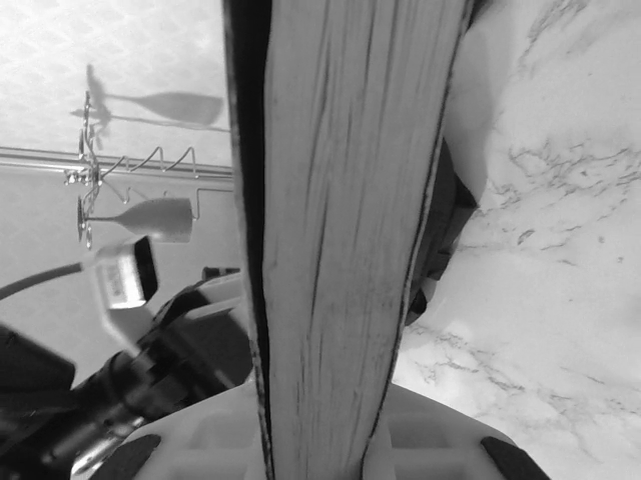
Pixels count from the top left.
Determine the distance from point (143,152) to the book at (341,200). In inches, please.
36.1 in
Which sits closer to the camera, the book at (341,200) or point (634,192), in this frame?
the book at (341,200)
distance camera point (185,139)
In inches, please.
32.8 in
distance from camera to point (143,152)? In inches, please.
33.8 in
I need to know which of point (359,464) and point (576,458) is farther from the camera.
point (576,458)
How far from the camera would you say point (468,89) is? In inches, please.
12.4 in
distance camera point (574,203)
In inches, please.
9.5 in
